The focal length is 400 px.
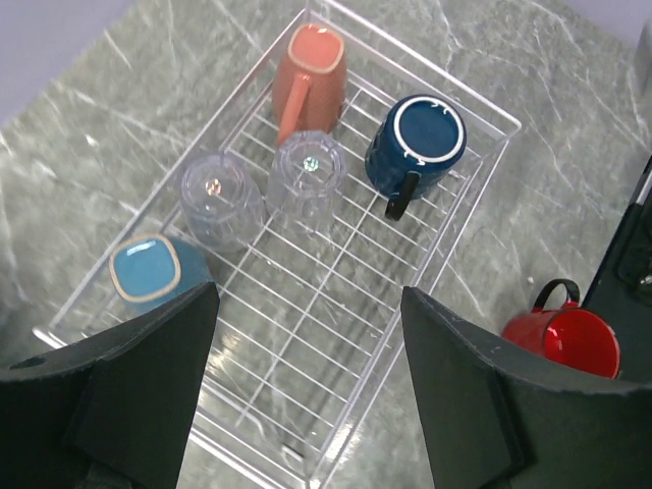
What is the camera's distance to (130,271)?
0.302 m

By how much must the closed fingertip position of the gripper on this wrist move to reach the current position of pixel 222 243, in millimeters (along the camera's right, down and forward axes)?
(-96, -21, 250)

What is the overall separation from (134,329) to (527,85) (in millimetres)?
638

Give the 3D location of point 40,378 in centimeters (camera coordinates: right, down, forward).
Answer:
(-4.4, 2.0, 6.1)

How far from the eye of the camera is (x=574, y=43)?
0.602 m

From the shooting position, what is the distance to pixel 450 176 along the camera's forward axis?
0.523 m

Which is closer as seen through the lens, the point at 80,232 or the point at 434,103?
the point at 434,103

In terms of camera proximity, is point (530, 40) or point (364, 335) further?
point (530, 40)

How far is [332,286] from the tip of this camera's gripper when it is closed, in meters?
0.324

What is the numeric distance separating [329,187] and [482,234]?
251 millimetres

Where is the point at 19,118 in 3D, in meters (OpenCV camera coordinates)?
(-0.362, -0.153, 0.469)

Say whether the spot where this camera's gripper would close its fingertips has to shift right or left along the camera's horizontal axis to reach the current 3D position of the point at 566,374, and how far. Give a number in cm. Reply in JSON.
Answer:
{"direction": "right", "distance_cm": 5.0}

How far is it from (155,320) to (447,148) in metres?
0.344

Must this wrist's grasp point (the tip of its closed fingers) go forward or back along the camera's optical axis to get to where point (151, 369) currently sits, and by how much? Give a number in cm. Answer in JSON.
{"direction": "back", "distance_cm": 5.5}

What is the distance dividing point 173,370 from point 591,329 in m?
0.462

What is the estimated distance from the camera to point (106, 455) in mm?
76

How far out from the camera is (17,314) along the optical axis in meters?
0.422

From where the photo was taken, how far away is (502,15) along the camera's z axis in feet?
1.954

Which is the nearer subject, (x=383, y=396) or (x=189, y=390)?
(x=189, y=390)

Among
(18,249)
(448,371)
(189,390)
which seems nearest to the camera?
(448,371)

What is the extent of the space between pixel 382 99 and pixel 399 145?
0.613 ft

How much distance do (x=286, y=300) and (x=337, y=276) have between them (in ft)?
0.217

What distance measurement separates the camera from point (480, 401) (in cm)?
7.6

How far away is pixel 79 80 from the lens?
48.8 cm

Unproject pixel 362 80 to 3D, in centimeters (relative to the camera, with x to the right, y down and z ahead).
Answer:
(5.1, -22.5, 53.8)

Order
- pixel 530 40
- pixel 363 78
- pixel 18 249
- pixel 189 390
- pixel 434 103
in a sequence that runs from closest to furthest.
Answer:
pixel 189 390
pixel 434 103
pixel 18 249
pixel 363 78
pixel 530 40

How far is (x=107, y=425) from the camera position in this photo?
0.076 meters
